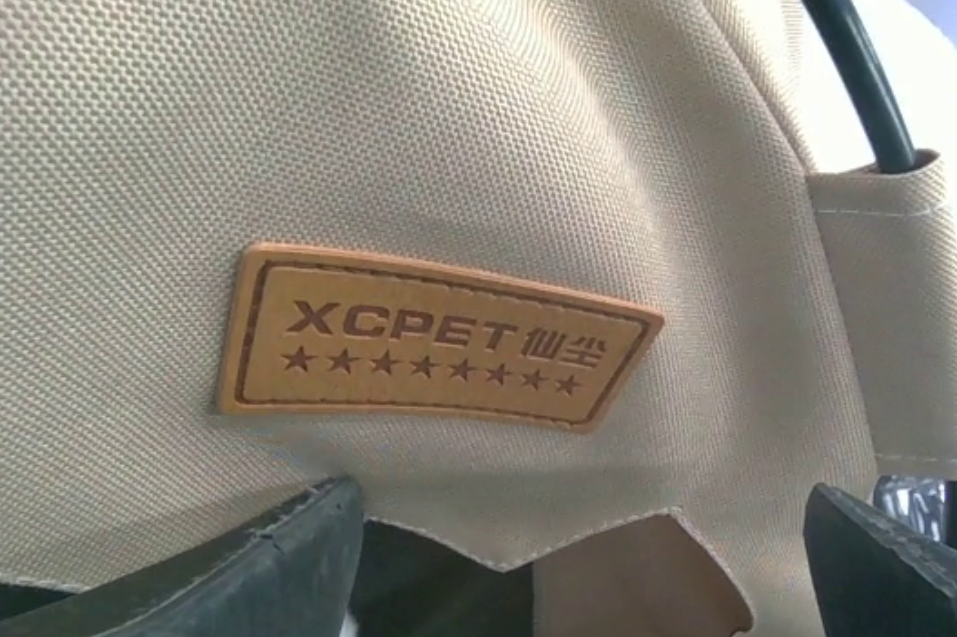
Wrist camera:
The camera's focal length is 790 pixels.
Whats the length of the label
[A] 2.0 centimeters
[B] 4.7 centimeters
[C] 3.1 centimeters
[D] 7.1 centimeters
D
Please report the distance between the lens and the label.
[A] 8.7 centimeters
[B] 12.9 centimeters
B
